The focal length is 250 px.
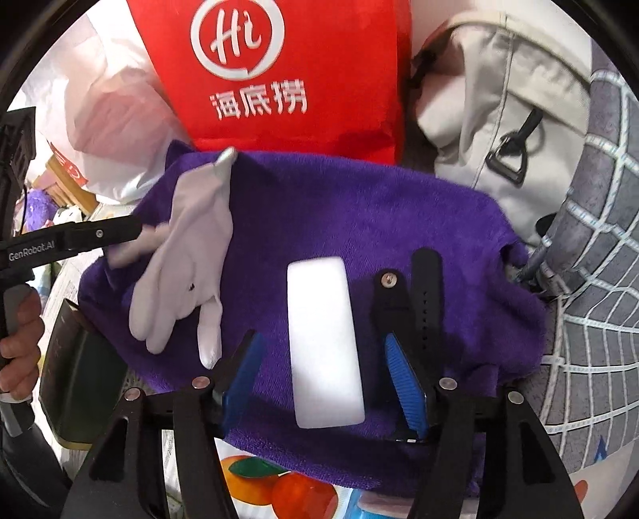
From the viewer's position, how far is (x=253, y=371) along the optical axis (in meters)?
0.093

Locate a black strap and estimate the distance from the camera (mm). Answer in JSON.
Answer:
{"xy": [427, 296], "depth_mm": 155}

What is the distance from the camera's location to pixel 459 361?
0.123 metres

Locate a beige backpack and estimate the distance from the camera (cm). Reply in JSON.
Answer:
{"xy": [491, 92], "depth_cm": 10.3}

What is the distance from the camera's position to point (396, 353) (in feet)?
0.319

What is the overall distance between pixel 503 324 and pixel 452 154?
139 millimetres

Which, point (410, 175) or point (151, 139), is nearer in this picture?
point (410, 175)

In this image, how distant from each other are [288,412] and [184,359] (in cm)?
8.5

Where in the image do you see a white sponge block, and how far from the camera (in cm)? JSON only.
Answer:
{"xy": [324, 343], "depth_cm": 9.9}

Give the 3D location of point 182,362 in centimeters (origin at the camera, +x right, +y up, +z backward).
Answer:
(-10.2, -6.5, -14.6)

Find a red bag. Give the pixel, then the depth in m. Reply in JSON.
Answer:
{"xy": [280, 72], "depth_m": 0.133}

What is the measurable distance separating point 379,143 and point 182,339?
21.2 cm

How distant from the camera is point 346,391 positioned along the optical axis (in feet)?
0.297

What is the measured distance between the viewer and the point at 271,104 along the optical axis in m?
0.160

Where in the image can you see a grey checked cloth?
(591, 280)

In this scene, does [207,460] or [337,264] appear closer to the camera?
[207,460]

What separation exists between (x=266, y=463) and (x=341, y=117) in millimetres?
244

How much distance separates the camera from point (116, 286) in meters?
0.179

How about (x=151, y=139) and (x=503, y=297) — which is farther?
(x=151, y=139)

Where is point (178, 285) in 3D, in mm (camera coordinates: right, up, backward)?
(-101, -10, -147)

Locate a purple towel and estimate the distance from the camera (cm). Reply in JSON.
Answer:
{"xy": [360, 208], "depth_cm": 19.3}

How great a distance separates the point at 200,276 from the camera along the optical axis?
0.163m

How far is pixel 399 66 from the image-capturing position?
11.7 centimetres
